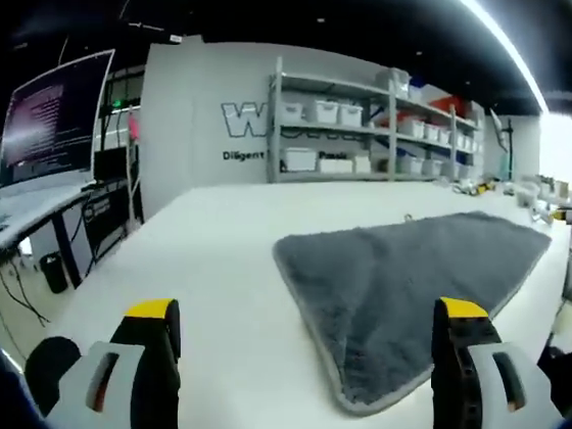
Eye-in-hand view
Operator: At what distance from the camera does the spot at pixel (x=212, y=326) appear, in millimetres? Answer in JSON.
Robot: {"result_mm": 182}
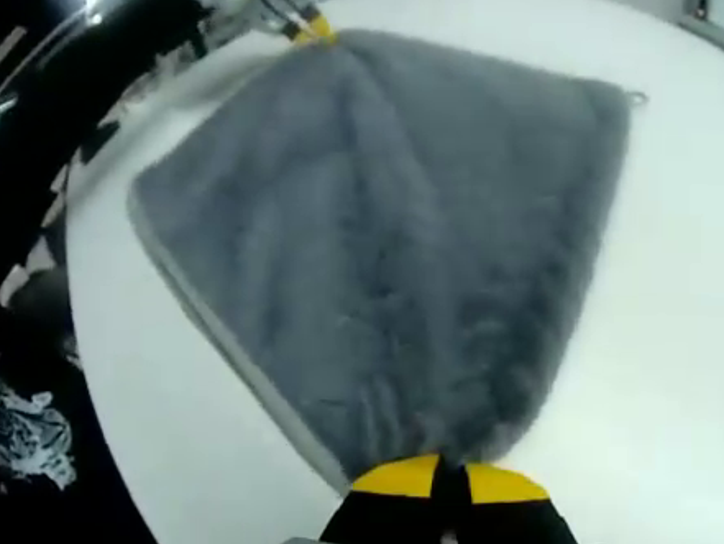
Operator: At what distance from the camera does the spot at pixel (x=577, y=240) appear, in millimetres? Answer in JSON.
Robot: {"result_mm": 139}
